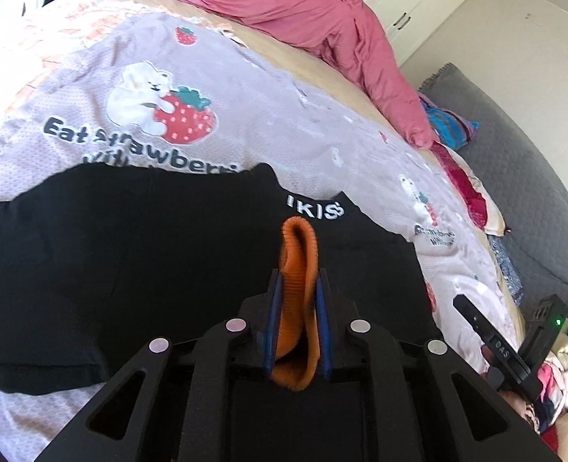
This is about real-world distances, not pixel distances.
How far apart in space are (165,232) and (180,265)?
0.091ft

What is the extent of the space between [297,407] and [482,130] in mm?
1892

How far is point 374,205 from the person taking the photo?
40.5 cm

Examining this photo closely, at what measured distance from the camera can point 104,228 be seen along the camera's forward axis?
5.55 inches

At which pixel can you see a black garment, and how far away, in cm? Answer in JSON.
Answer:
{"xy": [135, 267], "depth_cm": 14.6}

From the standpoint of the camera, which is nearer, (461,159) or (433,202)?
(433,202)

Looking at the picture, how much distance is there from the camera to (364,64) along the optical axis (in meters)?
0.951

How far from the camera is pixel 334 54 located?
0.960 m

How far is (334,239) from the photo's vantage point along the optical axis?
0.292 m

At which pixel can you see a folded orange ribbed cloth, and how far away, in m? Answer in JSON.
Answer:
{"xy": [296, 304], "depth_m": 0.112}

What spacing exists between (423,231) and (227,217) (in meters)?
0.419

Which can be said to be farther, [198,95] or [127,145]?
[198,95]

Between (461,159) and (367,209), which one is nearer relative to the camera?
(367,209)

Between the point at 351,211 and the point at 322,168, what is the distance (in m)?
0.083

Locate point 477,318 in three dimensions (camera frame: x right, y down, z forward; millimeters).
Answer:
(212, 102, 206)

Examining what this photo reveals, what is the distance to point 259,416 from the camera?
0.449 feet

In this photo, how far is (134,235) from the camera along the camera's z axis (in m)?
0.155

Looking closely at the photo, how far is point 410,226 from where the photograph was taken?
44.0 cm

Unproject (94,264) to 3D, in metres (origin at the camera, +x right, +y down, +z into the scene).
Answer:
(-0.124, 0.024, 0.129)

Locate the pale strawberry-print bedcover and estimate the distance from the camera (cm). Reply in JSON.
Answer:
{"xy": [257, 104], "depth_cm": 36.8}
